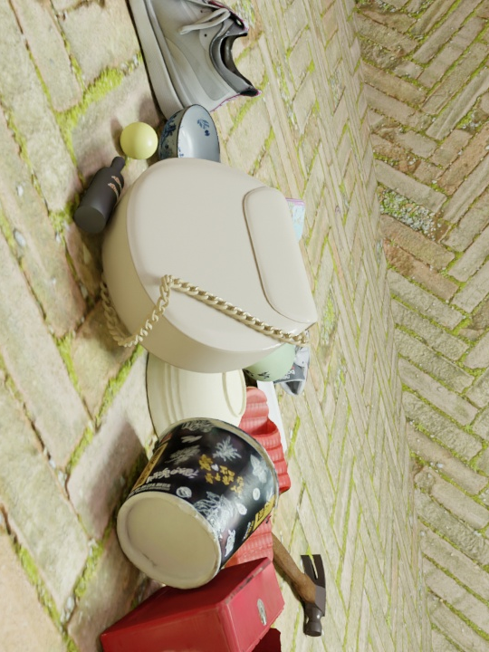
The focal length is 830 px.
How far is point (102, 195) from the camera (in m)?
0.795
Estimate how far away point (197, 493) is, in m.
0.726
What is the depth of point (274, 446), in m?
0.997
